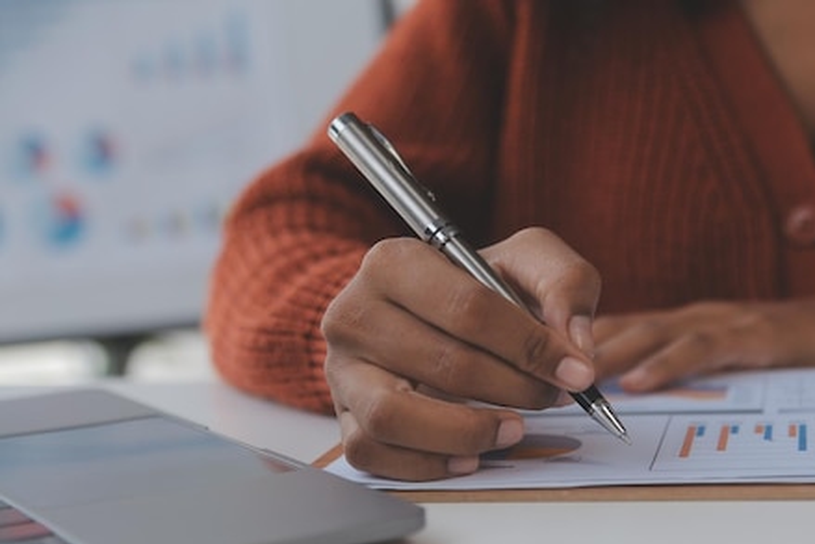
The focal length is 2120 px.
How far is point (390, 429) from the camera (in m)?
0.615
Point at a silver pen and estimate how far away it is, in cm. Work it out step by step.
Position in the image: (439, 229)
Endpoints: (338, 117), (628, 440)
Size in pixels = sqrt((628 - 338)^2 + (440 - 117)^2) = 434 px
Real size ≈ 13.2 cm
Depth = focal length * real size / size in pixels = 2120 * 13.2 / 434 = 64.5 cm
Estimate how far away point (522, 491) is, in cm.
60.3
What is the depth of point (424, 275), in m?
0.627
